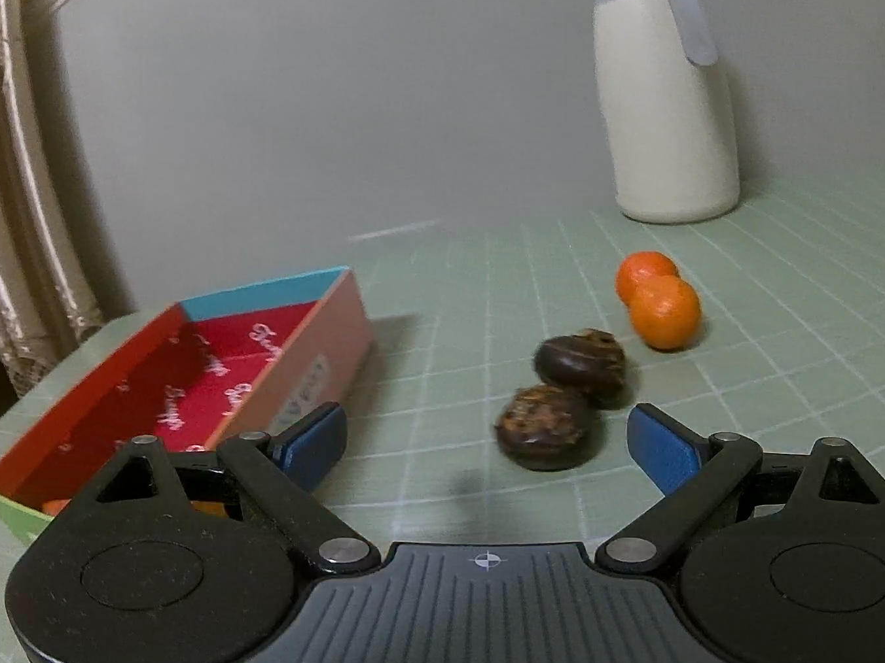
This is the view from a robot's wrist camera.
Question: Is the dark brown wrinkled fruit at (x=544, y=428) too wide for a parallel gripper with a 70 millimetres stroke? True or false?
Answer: false

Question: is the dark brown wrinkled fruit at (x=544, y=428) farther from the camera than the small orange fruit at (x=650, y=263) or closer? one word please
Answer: closer

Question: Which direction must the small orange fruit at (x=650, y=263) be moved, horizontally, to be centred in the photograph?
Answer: left

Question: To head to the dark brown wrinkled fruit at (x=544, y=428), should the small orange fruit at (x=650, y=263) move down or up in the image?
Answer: down

